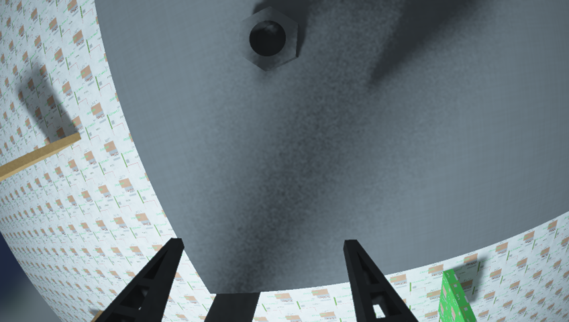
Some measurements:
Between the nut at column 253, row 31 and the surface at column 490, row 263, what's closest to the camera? nut at column 253, row 31
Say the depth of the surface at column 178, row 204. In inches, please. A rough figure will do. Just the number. 8
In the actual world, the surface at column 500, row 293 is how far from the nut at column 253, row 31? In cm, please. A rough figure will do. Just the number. 206
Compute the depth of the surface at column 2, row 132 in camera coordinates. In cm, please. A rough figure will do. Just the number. 138
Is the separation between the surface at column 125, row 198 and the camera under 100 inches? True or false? True.
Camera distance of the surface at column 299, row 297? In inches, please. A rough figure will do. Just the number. 54
